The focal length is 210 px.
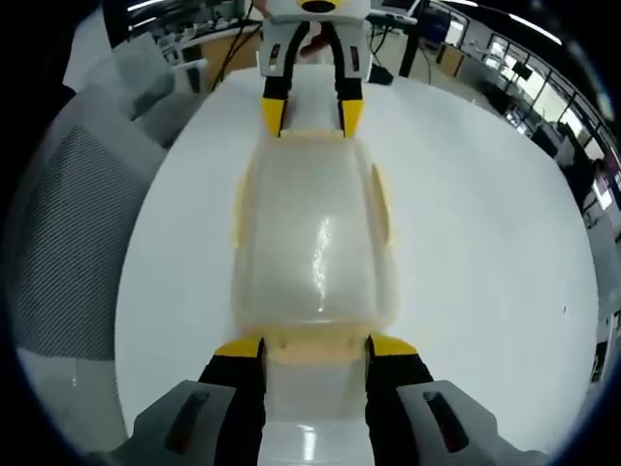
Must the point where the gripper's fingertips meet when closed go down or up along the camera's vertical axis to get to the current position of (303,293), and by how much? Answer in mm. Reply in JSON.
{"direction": "up", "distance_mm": 19}

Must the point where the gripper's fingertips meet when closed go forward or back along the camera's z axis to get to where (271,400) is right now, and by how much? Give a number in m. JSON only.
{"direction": "back", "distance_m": 0.020}

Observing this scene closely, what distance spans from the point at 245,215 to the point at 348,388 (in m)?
0.153

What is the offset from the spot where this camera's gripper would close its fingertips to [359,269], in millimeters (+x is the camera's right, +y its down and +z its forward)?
(22, -34, 19)

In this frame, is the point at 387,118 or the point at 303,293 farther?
the point at 387,118

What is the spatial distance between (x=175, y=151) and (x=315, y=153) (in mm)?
176

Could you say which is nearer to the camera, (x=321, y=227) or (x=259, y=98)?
(x=321, y=227)

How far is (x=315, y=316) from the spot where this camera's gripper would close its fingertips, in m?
0.011

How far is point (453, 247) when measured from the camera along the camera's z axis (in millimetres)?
157

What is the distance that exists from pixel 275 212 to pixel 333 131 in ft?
0.397

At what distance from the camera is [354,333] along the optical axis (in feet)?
0.406

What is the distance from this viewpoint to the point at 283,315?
13.0 centimetres

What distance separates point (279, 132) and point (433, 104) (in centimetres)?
30.1

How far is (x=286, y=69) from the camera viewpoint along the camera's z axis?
0.470 ft

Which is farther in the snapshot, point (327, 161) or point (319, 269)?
point (327, 161)

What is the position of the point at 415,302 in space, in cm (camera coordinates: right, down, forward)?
(7.7, 4.7, 13.7)

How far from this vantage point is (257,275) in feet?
0.464

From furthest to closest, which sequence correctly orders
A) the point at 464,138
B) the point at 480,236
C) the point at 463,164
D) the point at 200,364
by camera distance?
the point at 464,138 > the point at 463,164 > the point at 480,236 > the point at 200,364

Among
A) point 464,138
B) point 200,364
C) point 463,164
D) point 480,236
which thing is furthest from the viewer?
point 464,138

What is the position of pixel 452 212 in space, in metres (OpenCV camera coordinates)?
(0.139, -0.028, 0.171)

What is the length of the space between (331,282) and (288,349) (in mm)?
54

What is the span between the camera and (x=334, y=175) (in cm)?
18.1

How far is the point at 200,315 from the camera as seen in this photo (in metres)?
0.130

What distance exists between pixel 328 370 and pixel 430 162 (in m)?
0.230

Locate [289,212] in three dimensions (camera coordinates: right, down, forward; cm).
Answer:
(-1.9, -2.3, 16.3)

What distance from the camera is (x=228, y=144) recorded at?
0.650ft

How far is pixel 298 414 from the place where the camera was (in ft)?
0.342
